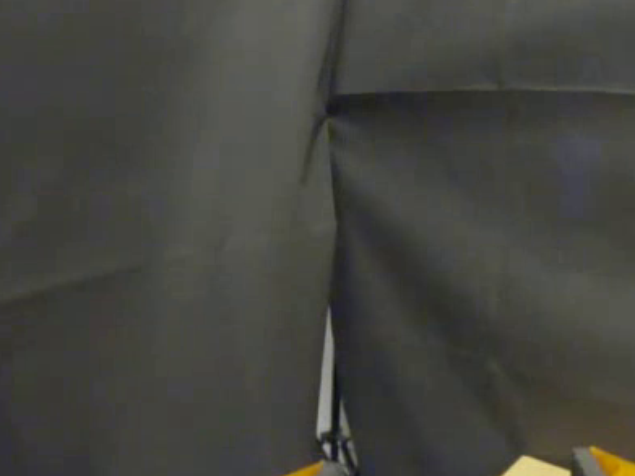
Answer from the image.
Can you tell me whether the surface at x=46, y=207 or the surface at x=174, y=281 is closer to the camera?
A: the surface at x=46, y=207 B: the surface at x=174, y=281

A

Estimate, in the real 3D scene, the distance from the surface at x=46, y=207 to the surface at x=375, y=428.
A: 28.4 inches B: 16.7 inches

A

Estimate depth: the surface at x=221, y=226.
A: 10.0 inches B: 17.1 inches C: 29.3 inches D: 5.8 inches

C

